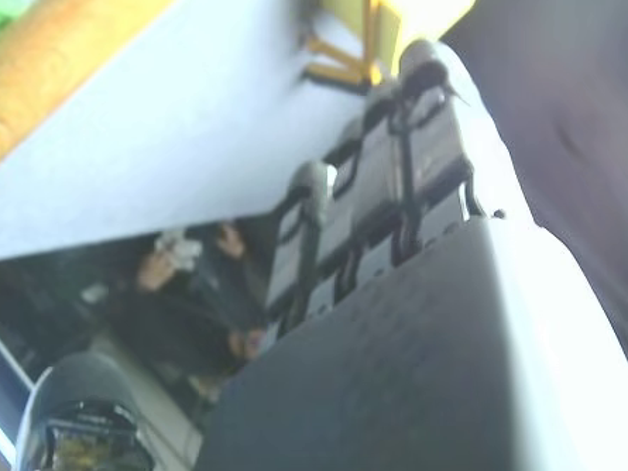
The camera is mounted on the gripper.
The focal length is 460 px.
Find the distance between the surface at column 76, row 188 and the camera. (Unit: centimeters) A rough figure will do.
41cm
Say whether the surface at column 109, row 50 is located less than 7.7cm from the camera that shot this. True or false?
false
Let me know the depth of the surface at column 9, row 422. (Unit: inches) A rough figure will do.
21in
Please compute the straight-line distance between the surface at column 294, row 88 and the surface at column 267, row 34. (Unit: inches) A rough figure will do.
6in
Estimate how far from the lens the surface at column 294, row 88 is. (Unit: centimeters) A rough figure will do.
57cm
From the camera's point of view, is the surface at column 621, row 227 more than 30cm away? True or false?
true
